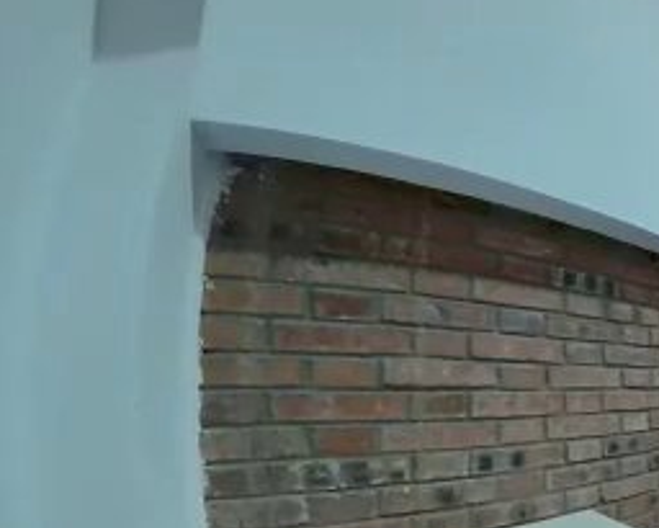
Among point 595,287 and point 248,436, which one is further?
point 595,287

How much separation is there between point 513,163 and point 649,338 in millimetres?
655

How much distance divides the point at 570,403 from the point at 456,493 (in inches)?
13.63

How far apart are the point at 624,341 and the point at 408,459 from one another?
2.131ft

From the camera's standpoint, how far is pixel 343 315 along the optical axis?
0.738m

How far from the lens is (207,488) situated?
2.104ft

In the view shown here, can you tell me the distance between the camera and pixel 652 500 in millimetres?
678

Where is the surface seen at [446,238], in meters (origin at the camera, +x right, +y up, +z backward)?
(0.232, 0.058, -0.802)

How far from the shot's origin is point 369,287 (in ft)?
2.482

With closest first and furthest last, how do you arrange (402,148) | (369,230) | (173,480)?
(173,480)
(402,148)
(369,230)

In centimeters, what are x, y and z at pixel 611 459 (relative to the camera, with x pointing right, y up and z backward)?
(65.7, -47.8, -70.2)

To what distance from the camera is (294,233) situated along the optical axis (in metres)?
0.772

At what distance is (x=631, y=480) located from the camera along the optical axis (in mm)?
689

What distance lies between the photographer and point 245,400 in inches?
26.99

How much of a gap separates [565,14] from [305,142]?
2.424ft

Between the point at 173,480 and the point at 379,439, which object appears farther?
the point at 379,439

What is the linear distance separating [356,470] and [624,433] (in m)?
0.689

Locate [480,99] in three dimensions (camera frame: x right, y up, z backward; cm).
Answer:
(25.7, 32.5, -71.4)

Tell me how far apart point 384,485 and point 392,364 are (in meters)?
0.227

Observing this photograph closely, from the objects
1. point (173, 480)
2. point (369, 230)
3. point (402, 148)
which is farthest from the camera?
point (369, 230)

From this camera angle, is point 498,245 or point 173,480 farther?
point 498,245

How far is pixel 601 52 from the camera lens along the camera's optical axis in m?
0.815

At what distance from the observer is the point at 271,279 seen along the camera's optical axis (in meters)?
0.744
